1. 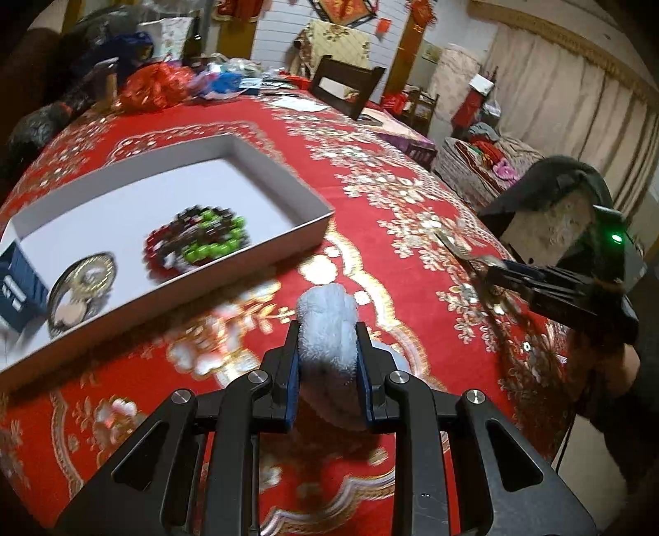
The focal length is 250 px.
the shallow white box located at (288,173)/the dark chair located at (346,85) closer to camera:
shallow white box
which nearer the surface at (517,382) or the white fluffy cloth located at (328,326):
white fluffy cloth located at (328,326)
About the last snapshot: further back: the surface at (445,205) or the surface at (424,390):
surface at (445,205)
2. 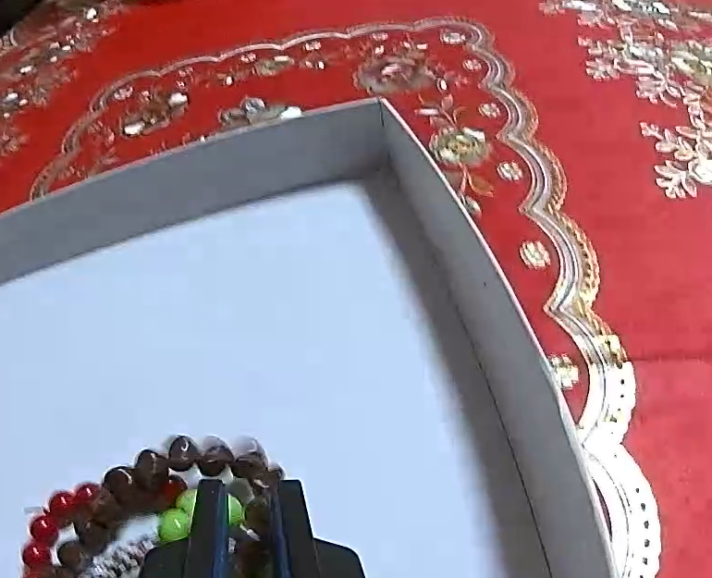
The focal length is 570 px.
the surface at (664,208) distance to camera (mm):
212
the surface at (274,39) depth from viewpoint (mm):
383
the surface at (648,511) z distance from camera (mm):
135
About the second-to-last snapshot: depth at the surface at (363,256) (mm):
233
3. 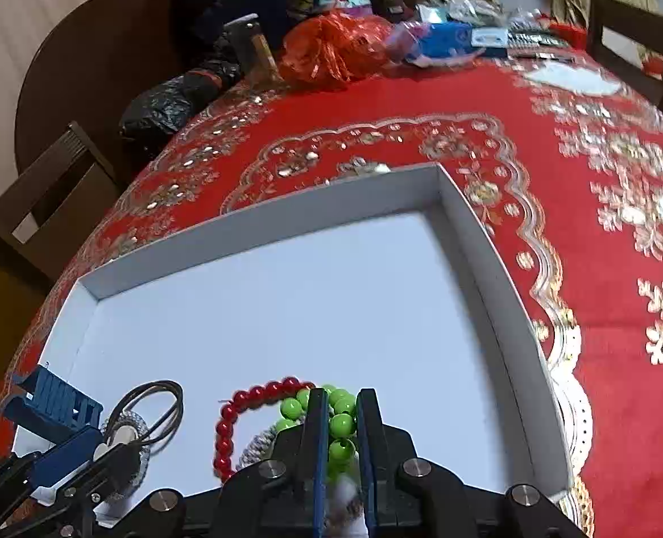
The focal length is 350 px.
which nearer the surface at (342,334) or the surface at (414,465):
surface at (414,465)
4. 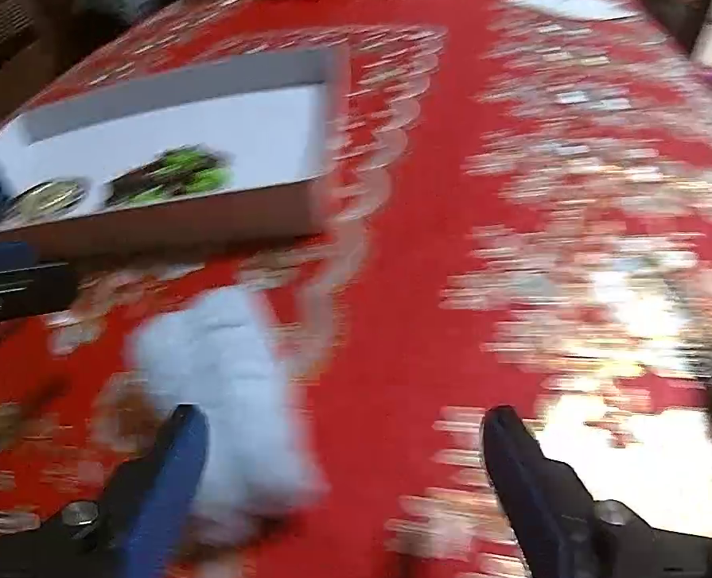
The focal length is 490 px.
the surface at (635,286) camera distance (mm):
200
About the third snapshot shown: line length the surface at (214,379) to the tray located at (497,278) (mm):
166
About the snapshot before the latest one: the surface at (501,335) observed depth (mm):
154
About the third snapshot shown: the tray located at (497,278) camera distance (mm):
155
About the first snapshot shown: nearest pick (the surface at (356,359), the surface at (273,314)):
surface at (356,359)
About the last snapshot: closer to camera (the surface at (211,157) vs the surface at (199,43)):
surface at (211,157)
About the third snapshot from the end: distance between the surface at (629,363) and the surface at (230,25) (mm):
394
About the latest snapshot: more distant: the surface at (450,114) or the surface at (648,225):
surface at (450,114)
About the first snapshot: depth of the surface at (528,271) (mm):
216
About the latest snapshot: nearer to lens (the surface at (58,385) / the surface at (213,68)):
surface at (58,385)
